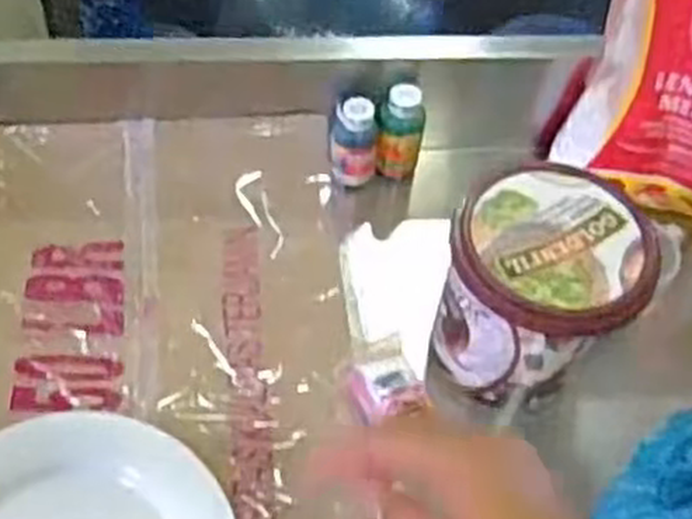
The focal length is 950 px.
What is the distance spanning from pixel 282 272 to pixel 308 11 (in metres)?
0.441

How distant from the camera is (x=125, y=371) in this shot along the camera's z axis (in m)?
0.643

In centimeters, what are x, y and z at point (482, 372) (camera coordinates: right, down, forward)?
(8.9, 7.4, 62.8)

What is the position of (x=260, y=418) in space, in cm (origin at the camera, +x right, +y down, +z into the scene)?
(-5.7, 10.6, 62.9)

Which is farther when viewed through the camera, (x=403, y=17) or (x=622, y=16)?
(x=403, y=17)

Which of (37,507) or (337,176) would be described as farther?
(337,176)

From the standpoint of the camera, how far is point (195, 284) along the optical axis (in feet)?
2.236

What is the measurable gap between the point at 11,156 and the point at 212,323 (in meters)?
0.211

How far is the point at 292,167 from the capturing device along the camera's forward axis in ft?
2.364

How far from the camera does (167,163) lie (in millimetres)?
719

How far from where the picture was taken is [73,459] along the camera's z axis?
575mm

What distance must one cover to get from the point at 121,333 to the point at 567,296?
308 mm

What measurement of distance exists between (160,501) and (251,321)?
0.146 m

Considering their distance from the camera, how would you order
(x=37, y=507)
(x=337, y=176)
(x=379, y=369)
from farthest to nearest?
1. (x=337, y=176)
2. (x=379, y=369)
3. (x=37, y=507)

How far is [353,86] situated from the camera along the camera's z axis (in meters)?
0.754

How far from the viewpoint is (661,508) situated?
528 millimetres

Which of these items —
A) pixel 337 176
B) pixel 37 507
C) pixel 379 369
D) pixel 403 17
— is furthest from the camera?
pixel 403 17

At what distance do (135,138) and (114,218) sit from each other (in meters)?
0.069

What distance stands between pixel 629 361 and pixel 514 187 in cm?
21.5

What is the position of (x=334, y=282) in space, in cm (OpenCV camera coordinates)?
(-0.8, 1.7, 68.3)

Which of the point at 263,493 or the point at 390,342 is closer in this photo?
the point at 263,493

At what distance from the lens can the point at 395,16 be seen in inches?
41.21

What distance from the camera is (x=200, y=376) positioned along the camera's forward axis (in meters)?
0.644
